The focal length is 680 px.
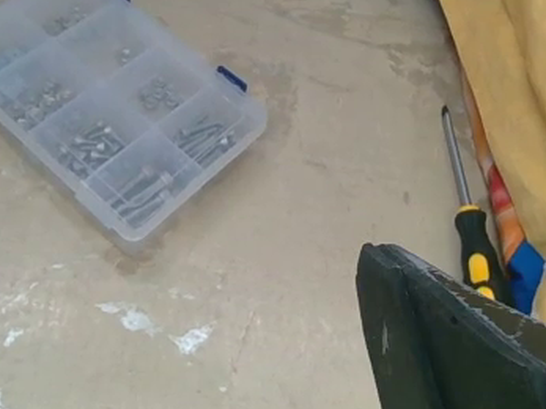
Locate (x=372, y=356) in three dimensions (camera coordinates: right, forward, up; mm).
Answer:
(20, 146, -31)

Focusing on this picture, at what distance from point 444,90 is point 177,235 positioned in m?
0.26

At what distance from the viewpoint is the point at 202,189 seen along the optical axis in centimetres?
47.2

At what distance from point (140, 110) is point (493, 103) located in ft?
0.85

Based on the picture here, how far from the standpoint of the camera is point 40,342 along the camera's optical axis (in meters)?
0.40

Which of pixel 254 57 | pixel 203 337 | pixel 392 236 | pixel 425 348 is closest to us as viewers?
pixel 425 348

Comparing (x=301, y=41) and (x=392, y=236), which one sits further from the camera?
(x=301, y=41)

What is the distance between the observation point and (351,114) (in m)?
0.54

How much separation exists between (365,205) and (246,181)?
0.287 ft

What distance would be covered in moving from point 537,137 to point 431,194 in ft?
0.27

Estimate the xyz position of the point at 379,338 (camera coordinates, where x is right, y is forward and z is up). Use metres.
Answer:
(0.021, 0.140, -0.026)

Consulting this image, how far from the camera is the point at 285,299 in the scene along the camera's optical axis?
446 mm

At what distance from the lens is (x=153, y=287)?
0.43 m

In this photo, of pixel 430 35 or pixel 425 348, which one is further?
pixel 430 35

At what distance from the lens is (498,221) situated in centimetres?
49.6

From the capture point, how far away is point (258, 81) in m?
0.53

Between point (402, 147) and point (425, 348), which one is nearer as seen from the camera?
point (425, 348)

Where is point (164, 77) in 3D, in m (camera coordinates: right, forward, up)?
(-0.076, 0.462, 0.088)

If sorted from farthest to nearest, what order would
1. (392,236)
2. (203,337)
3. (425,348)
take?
1. (392,236)
2. (203,337)
3. (425,348)

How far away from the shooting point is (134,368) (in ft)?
1.32

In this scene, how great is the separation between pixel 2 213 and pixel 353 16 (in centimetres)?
34.2

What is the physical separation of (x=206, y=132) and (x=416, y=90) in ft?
0.66

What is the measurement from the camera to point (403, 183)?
1.682 feet
